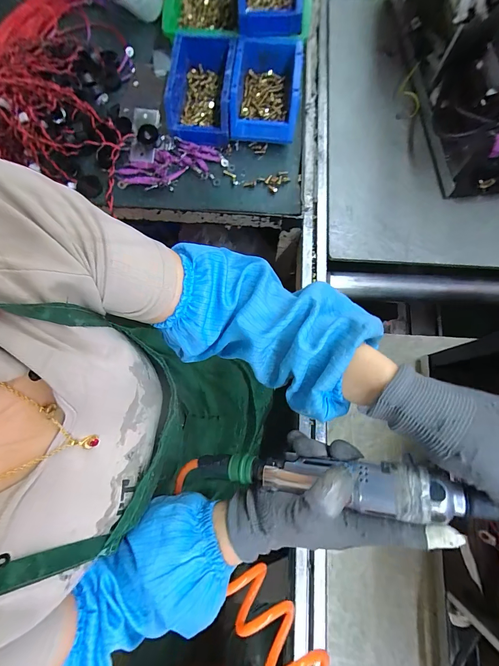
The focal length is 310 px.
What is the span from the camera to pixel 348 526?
24.8cm

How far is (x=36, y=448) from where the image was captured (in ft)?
0.659

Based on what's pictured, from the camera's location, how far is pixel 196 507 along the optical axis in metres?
0.304

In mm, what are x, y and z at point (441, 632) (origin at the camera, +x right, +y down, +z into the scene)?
(246, 384, 392)

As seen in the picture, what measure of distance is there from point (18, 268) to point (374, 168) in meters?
0.590

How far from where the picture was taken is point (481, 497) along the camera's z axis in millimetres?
220

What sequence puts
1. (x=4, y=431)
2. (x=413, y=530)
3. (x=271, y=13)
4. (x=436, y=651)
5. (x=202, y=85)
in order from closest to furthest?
(x=4, y=431) → (x=413, y=530) → (x=436, y=651) → (x=271, y=13) → (x=202, y=85)

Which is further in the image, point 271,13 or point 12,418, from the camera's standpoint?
point 271,13

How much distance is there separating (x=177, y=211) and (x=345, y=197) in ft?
0.971

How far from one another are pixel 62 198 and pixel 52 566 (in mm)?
243

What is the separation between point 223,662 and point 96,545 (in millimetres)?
1138

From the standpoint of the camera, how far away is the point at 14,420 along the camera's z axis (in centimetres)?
19.0

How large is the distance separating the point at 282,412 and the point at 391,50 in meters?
0.762

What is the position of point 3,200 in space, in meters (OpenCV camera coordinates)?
(-0.143, -0.077, 0.178)

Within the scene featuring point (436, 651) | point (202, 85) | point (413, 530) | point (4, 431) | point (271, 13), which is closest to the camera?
point (4, 431)

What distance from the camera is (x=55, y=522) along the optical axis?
8.15 inches

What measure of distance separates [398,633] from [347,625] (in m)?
0.065

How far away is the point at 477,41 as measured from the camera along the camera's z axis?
0.493m

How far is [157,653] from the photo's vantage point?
0.994 meters

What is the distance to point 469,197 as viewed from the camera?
53.2cm

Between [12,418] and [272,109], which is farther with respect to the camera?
[272,109]

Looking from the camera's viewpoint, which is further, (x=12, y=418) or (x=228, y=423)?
(x=228, y=423)

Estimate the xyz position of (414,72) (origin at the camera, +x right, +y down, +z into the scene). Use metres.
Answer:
(0.312, -0.492, 0.578)
